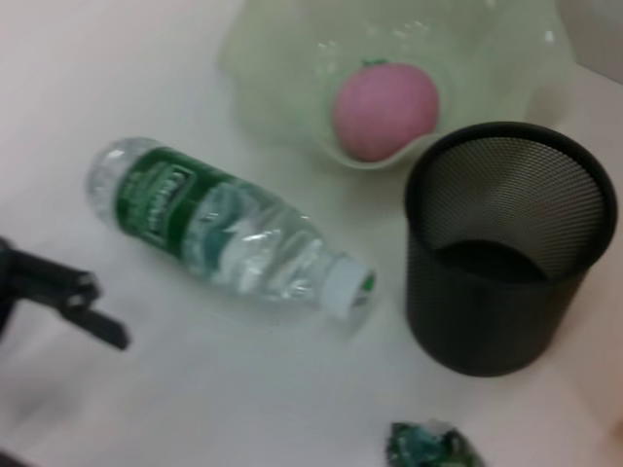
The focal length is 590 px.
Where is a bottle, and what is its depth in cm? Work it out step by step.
Pixel: (232, 233)
Opposite edges: (206, 280), (254, 185)
Size in pixels = sqrt((254 - 206)^2 + (280 - 185)^2) = 106 px
Physical size ≈ 5.8 cm
Depth = focal length * physical size / size in pixels = 590 * 5.8 / 106 = 32.3 cm
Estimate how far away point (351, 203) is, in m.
0.37
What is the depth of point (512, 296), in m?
0.22
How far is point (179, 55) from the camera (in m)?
0.48
